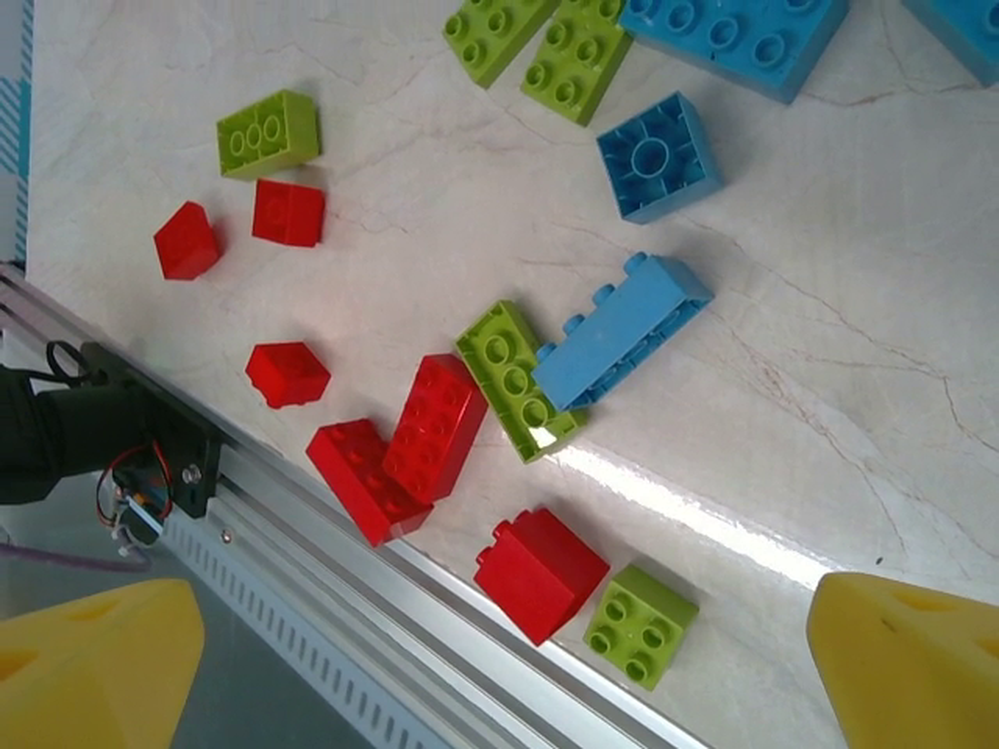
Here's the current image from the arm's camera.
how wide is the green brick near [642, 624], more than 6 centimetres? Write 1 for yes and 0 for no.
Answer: 0
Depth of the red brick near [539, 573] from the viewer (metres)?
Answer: ~0.238 metres
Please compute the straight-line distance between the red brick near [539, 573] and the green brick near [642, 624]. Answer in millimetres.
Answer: ~42 millimetres
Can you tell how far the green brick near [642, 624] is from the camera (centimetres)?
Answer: ~22.8 centimetres
